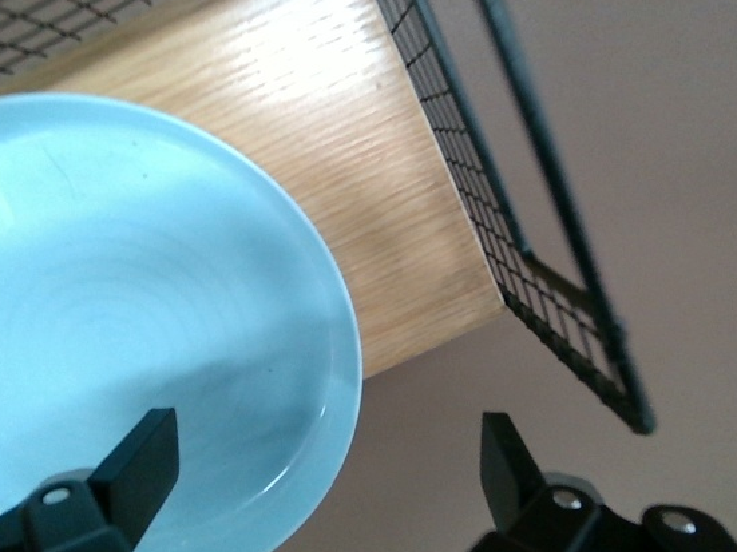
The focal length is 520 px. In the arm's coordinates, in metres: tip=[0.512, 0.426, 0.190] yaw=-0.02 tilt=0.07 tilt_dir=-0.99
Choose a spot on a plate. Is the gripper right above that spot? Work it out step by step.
Plate: at (111, 314)
Going straight down, the gripper lands at: (335, 391)
Gap right in the image ≈ -0.083 m
Gap up in the image ≈ 0.027 m
Image right, in the arm's axes = (cos(yaw), sin(yaw)) = (cos(-0.02), sin(-0.02)) = (1.000, -0.020)
Image up, in the arm's axes = (-sin(yaw), cos(yaw)) = (0.020, 1.000)
Move = gap right × image right + gap up × image up = -0.083 × (1.000, -0.020) + 0.027 × (0.020, 1.000) = (-0.082, 0.029) m
New position = tip + move = (0.512, 0.426) + (-0.082, 0.029) = (0.430, 0.455) m
Length of the move = √((-0.082)² + 0.029²) = 0.087 m
Lined up (within 0.02 m)? 0.087 ≥ 0.02, so no
